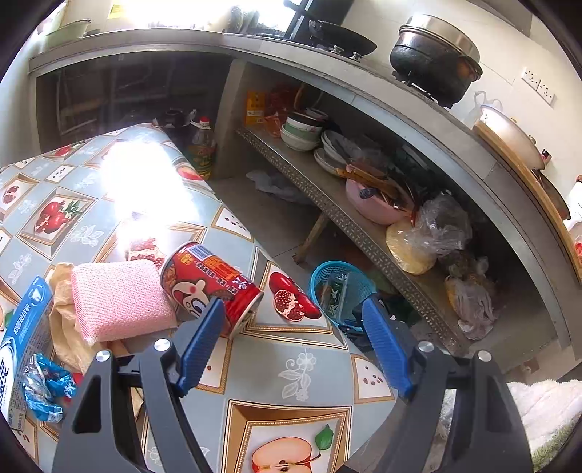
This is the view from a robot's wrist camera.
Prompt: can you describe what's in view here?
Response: a dark two-fingered gripper is held over a table with a printed cover, where a red can, a pink sponge-like block and some packaging sit together on the left. behind it is a curved kitchen counter with pots on top and a shelf underneath crowded with bowls, bags and other kitchen stuff. a blue basket sits lower down, beyond the table edge.

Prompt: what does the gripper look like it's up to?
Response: it seems to be open and hovering over the table, maybe about to pick up one of the items there, though it isn't holding anything yet.

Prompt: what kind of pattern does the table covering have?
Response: it has a tile-like layout of squares with fruit and pale flower prints.

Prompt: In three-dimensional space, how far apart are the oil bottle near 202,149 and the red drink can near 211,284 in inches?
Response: 38.1 in

